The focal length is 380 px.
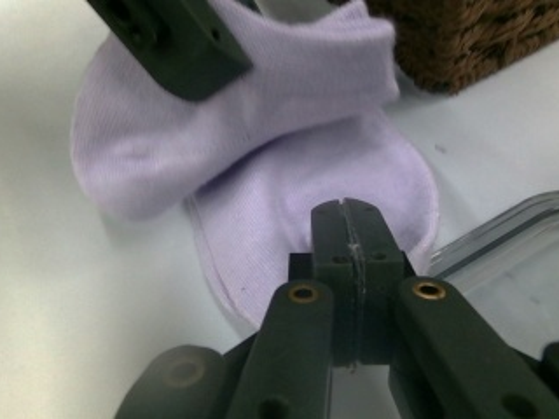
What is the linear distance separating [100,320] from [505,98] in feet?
0.558

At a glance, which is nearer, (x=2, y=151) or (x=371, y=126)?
(x=371, y=126)

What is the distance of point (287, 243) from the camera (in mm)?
97

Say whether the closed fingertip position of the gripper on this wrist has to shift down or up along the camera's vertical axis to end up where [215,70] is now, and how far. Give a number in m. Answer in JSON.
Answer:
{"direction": "up", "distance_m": 0.038}

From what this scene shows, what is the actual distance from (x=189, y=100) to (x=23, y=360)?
101mm

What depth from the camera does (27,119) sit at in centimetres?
18.8

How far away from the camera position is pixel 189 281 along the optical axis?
0.131 m

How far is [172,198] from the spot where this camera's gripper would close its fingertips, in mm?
52

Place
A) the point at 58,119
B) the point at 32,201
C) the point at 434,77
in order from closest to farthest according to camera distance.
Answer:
the point at 434,77 → the point at 32,201 → the point at 58,119

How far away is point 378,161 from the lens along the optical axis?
0.110 meters

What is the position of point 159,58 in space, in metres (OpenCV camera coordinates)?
(-0.029, -0.037, 0.094)

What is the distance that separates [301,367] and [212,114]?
0.084 meters

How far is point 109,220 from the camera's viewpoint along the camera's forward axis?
0.491 ft

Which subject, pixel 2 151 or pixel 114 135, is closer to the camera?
pixel 114 135

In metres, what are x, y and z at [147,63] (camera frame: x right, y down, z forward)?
(-0.032, -0.036, 0.096)

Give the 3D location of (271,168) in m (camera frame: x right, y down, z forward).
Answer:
(-0.002, -0.013, 0.119)

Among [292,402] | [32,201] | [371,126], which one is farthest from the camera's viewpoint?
[32,201]

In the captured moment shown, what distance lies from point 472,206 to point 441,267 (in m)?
0.026

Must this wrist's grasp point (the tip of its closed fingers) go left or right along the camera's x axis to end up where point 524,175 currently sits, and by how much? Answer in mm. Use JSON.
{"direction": "right", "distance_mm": 69}

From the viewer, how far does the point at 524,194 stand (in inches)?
4.84

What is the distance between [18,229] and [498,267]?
17.6 cm

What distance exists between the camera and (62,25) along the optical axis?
0.223 metres

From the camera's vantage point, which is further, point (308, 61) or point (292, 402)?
point (308, 61)

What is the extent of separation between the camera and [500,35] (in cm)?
13.3

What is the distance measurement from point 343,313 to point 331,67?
6.7 cm

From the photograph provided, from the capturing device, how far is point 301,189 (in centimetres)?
11.6

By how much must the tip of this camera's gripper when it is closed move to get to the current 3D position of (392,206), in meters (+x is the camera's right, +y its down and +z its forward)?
(0.013, -0.007, -0.012)
